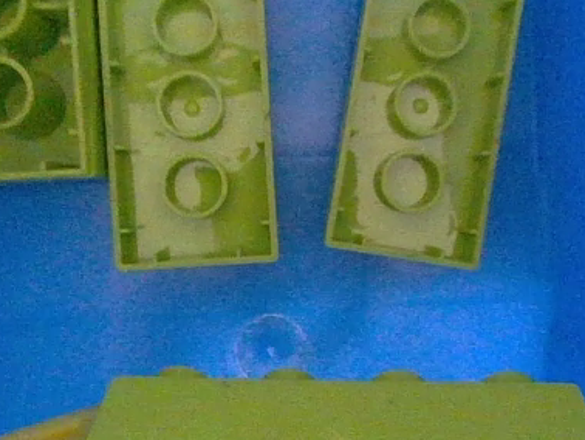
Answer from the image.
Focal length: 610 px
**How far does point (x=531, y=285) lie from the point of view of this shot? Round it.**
It's 5 inches away.

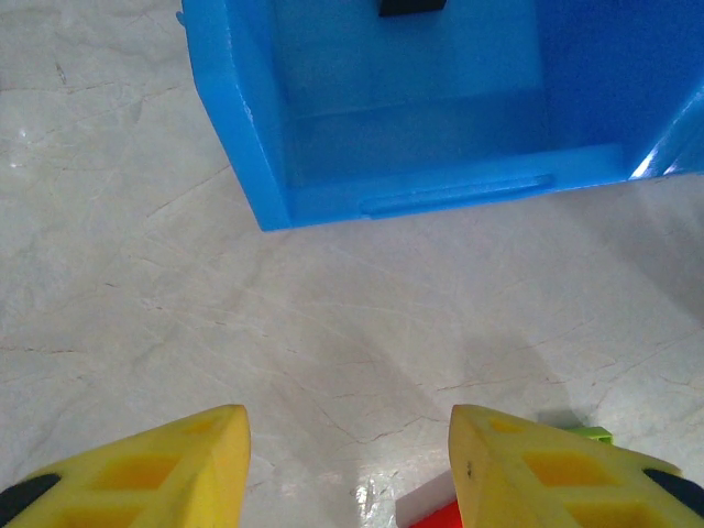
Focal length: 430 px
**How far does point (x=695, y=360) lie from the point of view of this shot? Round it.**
It's 9 inches away.

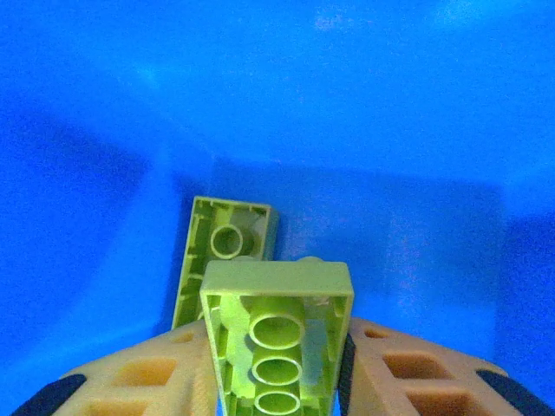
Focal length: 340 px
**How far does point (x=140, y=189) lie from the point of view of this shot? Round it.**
It's 4 inches away.

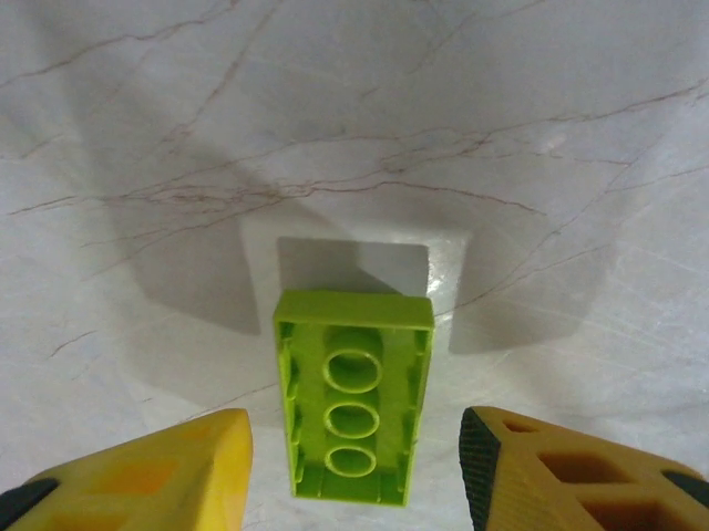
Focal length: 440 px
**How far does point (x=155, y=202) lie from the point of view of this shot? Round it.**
It's 4 inches away.

